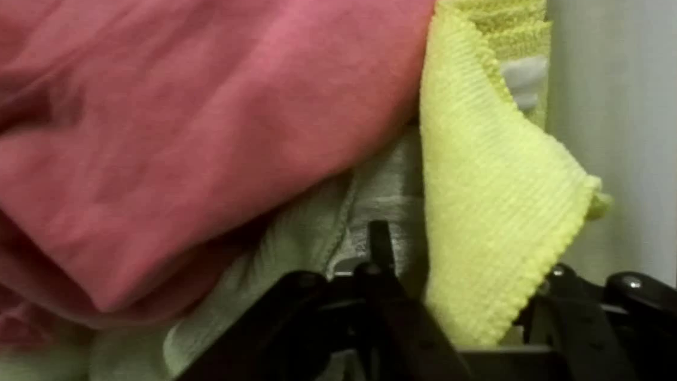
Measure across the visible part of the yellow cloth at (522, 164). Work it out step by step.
Physical size ≈ 4.1 cm
Edge pixels: (424, 168), (578, 163)
Size in pixels = √((578 − 424)² + (168 − 163)²) = 154 px
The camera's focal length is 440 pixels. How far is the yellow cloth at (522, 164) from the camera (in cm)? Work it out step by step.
Depth = focal length × physical size ÷ size in pixels = 440 × 4.1 ÷ 154 = 11.7 cm
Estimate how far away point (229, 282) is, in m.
0.153
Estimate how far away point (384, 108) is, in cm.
12.5
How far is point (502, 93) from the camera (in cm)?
12.8
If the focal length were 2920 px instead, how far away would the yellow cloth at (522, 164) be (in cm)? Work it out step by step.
Depth = focal length × physical size ÷ size in pixels = 2920 × 4.1 ÷ 154 = 77.7 cm
